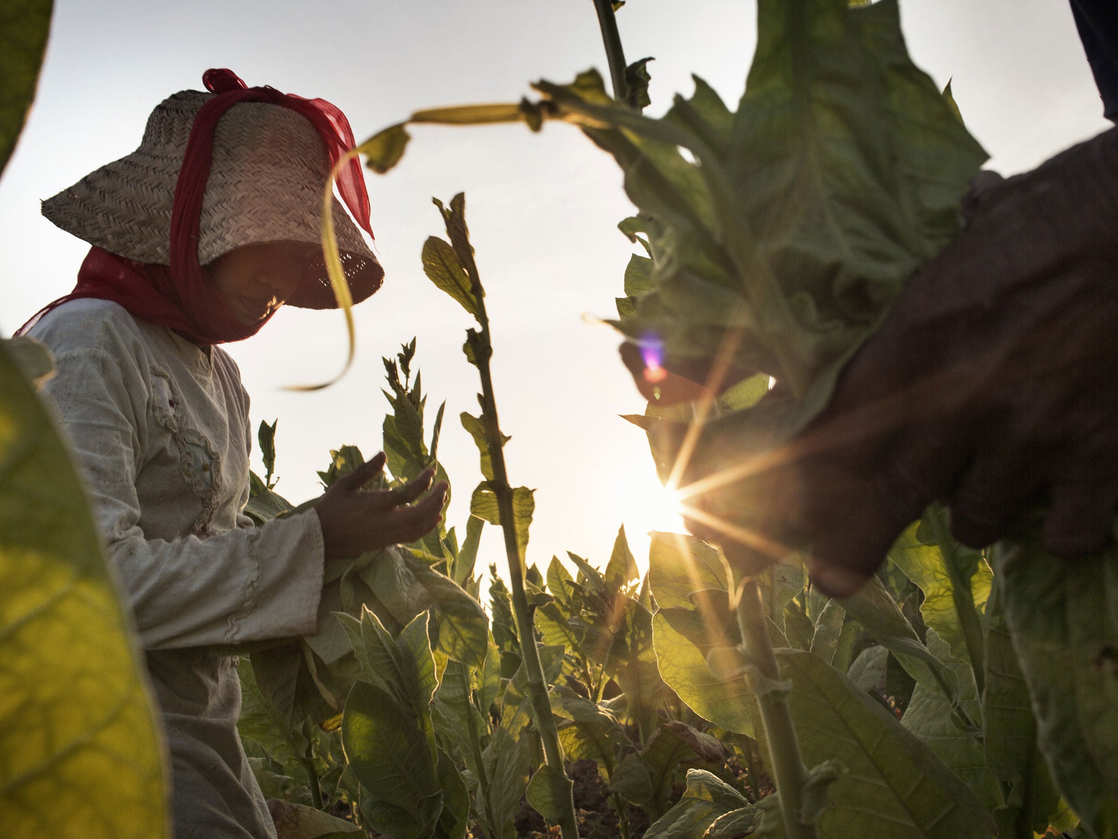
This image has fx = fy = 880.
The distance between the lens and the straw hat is 100.7 cm.
